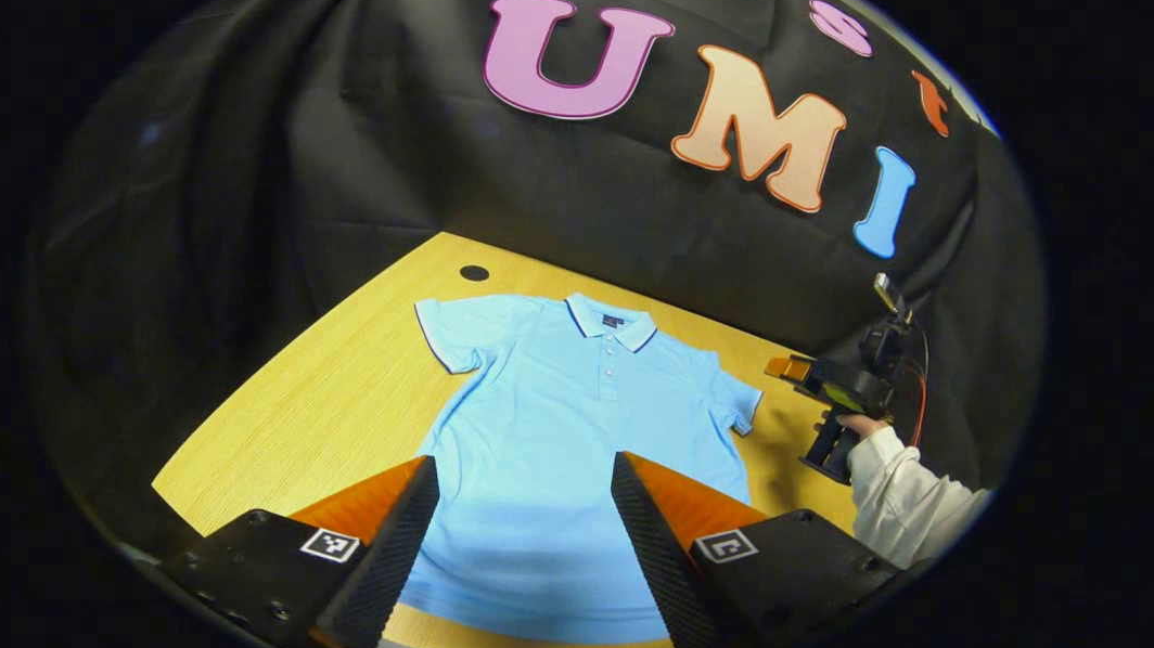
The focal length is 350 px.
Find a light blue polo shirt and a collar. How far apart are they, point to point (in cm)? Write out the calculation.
Light blue polo shirt: pixel (591, 387), depth ~ 42.8 cm
Collar: pixel (587, 311), depth ~ 55.4 cm
Difference across the image ~ 11.4 cm
Depth difference = 55.4 - 42.8 = 12.6 cm
Straight-line distance = sqrt(difference across the image**2 + depth difference**2) = sqrt(11.4**2 + 12.6**2) = 17.0 cm
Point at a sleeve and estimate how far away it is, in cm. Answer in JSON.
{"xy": [466, 325], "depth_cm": 47.1}
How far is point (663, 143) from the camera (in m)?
0.470
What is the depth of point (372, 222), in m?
0.636
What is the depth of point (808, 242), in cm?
49.0
